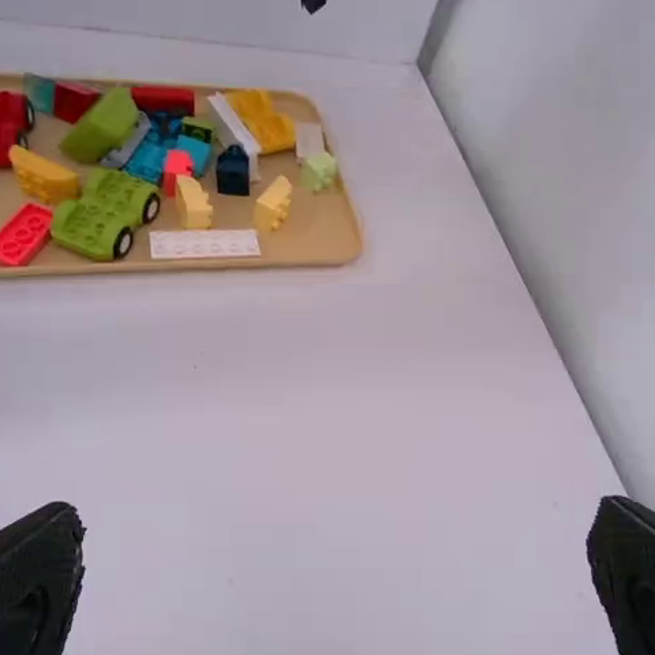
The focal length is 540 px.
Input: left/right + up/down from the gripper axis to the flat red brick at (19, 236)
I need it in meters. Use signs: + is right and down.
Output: (-0.262, 0.046)
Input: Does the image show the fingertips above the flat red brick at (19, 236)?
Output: no
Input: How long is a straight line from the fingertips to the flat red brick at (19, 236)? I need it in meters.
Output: 0.444
